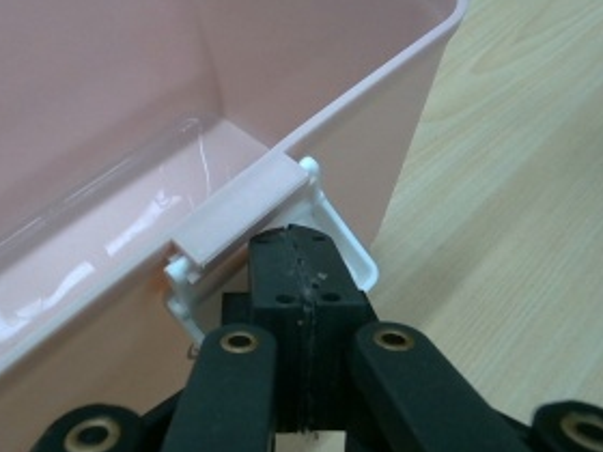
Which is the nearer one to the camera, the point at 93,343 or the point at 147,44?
the point at 93,343

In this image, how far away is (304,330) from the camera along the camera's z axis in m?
0.07

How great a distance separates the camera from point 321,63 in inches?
8.13

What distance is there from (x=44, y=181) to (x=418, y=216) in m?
0.20

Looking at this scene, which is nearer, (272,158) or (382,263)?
(272,158)

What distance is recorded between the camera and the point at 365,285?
0.10m

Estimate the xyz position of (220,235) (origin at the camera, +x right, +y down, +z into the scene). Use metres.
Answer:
(-0.016, 0.002, 0.091)

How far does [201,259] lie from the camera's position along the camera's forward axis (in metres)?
0.09

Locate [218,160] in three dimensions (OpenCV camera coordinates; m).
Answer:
(-0.049, -0.038, 0.271)

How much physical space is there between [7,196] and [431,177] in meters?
0.23

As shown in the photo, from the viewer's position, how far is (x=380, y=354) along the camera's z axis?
6.9cm

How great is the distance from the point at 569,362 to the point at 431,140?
0.14m

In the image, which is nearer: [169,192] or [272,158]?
[272,158]

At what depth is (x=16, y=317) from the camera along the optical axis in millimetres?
207

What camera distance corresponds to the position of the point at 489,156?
0.28 metres

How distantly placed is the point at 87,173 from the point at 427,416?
0.24m

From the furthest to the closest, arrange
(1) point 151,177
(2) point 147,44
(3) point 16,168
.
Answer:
1. (1) point 151,177
2. (2) point 147,44
3. (3) point 16,168

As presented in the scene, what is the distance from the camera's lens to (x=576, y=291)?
23.5 centimetres

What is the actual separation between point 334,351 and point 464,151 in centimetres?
23.4

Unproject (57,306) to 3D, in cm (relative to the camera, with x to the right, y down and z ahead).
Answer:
(-11.7, 3.9, 21.2)

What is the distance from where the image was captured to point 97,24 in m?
0.21

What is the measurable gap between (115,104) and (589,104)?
288mm

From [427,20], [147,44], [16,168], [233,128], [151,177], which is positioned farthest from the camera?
[233,128]
